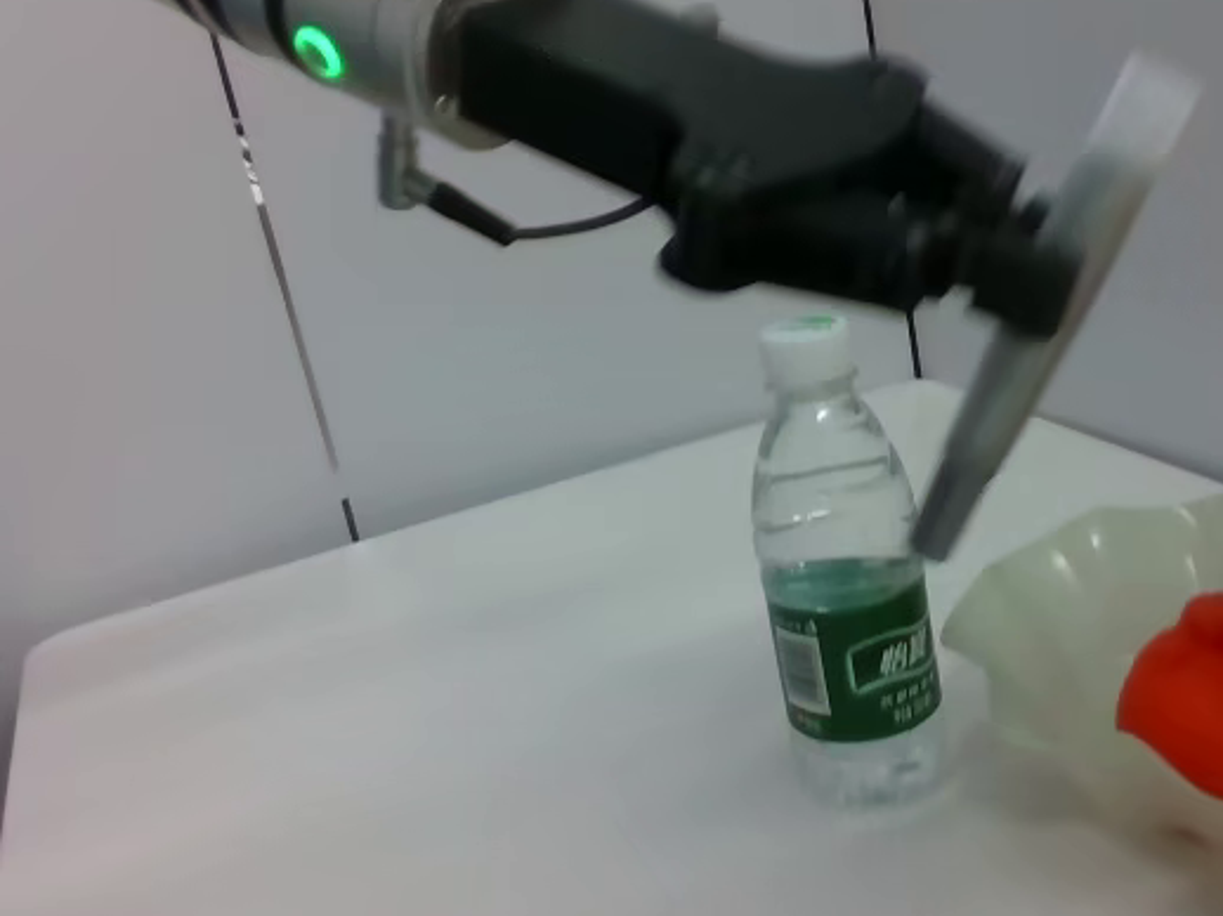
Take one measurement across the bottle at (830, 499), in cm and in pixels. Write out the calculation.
Actual size ≈ 18.0 cm
Edge pixels: (805, 317), (874, 803)
Apparent size = √((874 - 805)² + (803 - 317)²) = 491 px
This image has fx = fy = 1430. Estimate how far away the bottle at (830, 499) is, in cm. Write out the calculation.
Distance from the camera = focal length × actual size / apparent size = 1430 × 18.0 / 491 = 52.4 cm
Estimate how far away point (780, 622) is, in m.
0.514
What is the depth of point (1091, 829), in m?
0.492
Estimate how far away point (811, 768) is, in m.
0.532
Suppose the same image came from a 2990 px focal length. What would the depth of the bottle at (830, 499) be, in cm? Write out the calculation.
Distance from the camera = focal length × actual size / apparent size = 2990 × 18.0 / 491 = 109.6 cm
